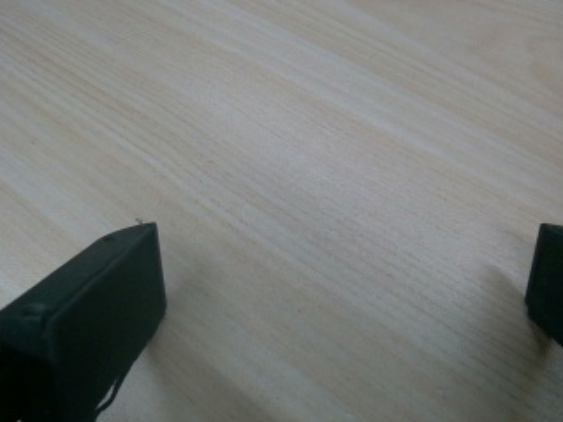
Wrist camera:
[INFO] the point at (x=134, y=215) vs the point at (x=113, y=398) farther: point at (x=134, y=215)
[INFO] the point at (x=539, y=366) to the point at (x=108, y=280) depth separation (m): 0.021
[INFO] the point at (x=162, y=72) depth estimate (m): 0.139
[INFO] spatial distance the point at (x=134, y=215) to the point at (x=539, y=366) (m): 0.114
[INFO] the point at (x=358, y=313) distance from lens (m): 0.096
[INFO] the point at (x=18, y=262) camera range (m): 0.110
[INFO] distance between the point at (x=358, y=313) and the point at (x=18, y=262) (m): 0.093
[INFO] measured distance the point at (x=162, y=72) to the point at (x=113, y=398) (m): 0.105
